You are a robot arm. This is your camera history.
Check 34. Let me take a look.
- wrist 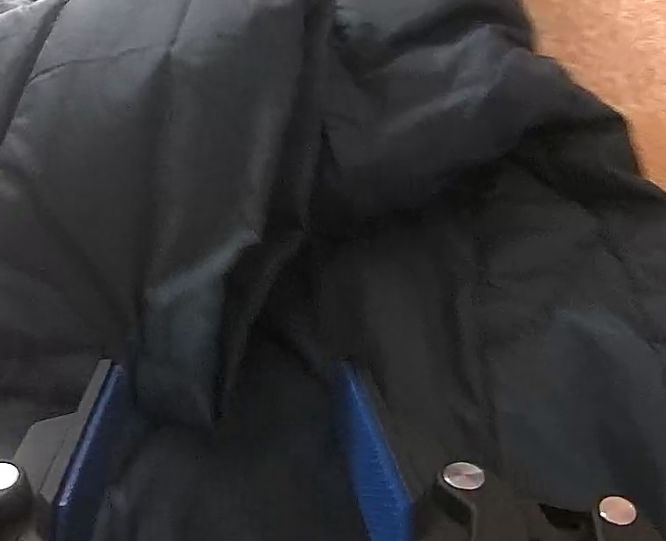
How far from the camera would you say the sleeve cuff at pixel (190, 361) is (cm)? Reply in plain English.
The sleeve cuff at pixel (190, 361) appears at a camera distance of 12.2 centimeters.

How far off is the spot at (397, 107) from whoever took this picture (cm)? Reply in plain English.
Relative to the camera, the spot at (397, 107) sits at a depth of 13.2 centimeters.

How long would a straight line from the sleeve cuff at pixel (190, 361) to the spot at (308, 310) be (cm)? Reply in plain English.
The direct distance between the sleeve cuff at pixel (190, 361) and the spot at (308, 310) works out to 3.1 centimeters.

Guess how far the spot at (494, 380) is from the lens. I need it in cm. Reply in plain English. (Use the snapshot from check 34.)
The camera's distance to the spot at (494, 380) comes out to 12.1 centimeters.

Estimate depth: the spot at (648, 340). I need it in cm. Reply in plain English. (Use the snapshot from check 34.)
The distance between the lens and the spot at (648, 340) is 11.8 centimeters.

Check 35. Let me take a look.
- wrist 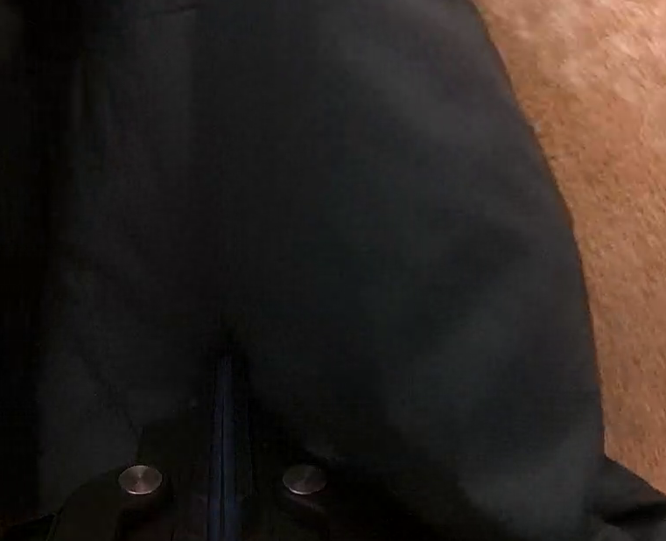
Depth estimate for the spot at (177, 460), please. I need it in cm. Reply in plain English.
In camera coordinates, the spot at (177, 460) has a depth of 8.3 centimeters.

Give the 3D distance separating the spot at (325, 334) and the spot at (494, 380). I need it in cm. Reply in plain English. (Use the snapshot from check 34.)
A string stretched from the spot at (325, 334) to the spot at (494, 380) would measure 4.2 centimeters.

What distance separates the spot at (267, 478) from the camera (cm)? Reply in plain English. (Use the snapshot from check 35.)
The range from the camera to the spot at (267, 478) is 8.0 centimeters.

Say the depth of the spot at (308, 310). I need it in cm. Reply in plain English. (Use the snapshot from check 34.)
The spot at (308, 310) has a depth from the camera of 13.3 centimeters.

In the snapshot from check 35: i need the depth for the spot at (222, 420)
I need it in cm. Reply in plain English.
The depth of the spot at (222, 420) is 9.1 centimeters.

